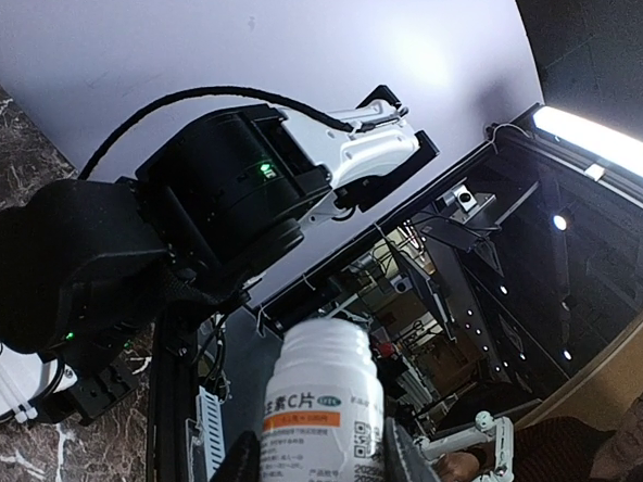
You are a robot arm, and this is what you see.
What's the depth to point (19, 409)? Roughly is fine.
14 cm.

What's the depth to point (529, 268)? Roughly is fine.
429 cm.

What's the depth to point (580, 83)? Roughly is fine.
232 cm.

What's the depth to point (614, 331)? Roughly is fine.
316 cm.

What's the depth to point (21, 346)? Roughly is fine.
11 cm.

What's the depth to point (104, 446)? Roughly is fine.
28 cm.

